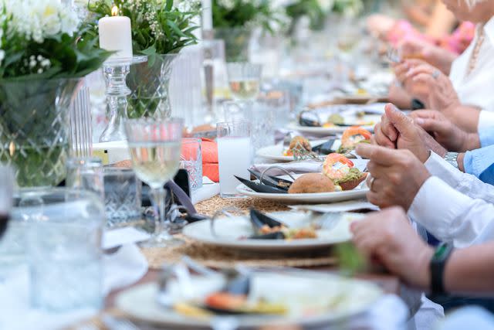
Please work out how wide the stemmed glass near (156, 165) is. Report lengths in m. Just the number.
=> 0.07
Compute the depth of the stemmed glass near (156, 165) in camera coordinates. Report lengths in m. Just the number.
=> 1.83
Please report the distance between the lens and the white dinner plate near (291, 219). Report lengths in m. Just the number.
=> 1.94
